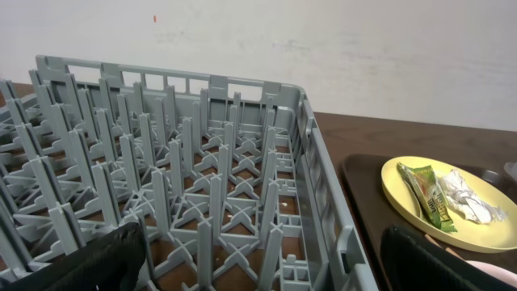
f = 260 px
> If you want to line up with the plate @ (490, 238), is it a left or a right move?
right
> Looking down the gripper's axis, how far ahead of the tips is the plate @ (490, 238) in cm? Round it. Number only.
17
> Give the up/down error between the gripper's forward axis and the plate @ (490, 238), measured in the wrist camera view. Measure in cm. Round it. Number only. Use signs: + is down.
+18
